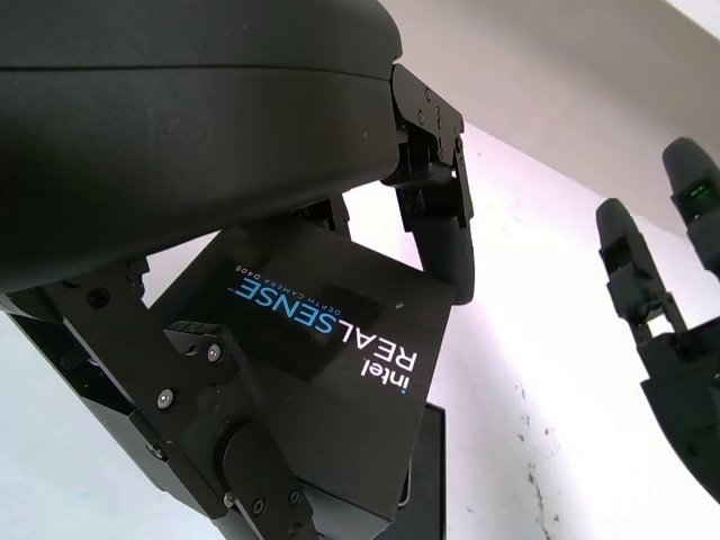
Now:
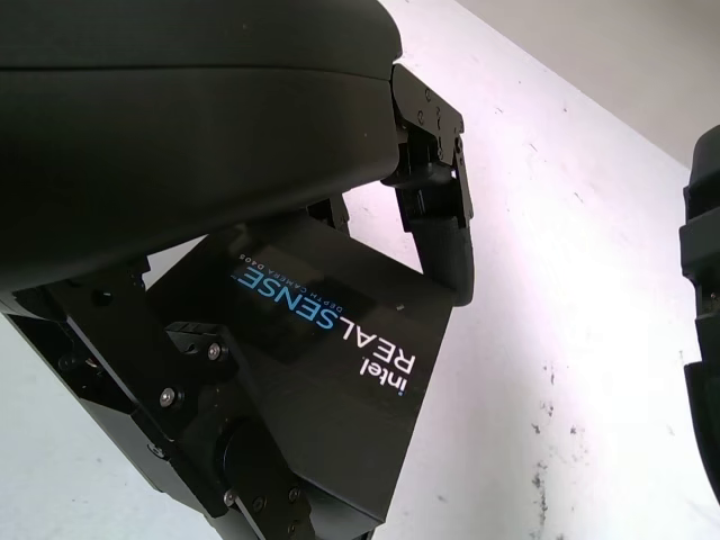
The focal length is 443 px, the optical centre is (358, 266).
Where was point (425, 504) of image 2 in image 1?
[459, 518]
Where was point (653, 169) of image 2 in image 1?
[561, 195]
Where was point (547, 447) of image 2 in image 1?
[532, 450]
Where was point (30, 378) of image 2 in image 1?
[158, 497]
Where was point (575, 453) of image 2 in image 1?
[553, 449]
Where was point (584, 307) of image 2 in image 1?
[535, 329]
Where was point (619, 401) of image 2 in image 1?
[575, 399]
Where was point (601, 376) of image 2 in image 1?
[558, 382]
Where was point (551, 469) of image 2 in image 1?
[539, 467]
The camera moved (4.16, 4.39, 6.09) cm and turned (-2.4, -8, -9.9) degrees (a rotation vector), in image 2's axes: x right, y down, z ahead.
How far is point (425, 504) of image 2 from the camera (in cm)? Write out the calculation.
Match in image 1: (459, 518)
Lens distortion: small
Without the rotation = (459, 518) rotated by (2.4, 8, 9.9) degrees = (478, 521)
Disparity in x = 478 - 425 = 53 px
Pixels from centre = 478 - 358 = 120 px
Depth = (focal length · move right - pixels from centre · move ahead) / disparity = (443 · 4.16 - 120 · 6.09) / 53 = (1842.88 - 730.8) / 53 = 1112.08 / 53 = 21.0 cm
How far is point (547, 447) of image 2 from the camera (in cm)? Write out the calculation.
Match in image 1: (532, 450)
Lens distortion: small
Without the rotation = (532, 450) rotated by (2.4, 8, 9.9) degrees = (568, 473)
Disparity in y = 473 - 447 = 26 px
Pixels from centre = 473 - 266 = 207 px
Depth = (focal length · move down - pixels from centre · move ahead) / disparity = (443 · 4.39 - 207 · 6.09) / 26 = (1944.77 - 1260.63) / 26 = 684.14 / 26 = 26.3 cm
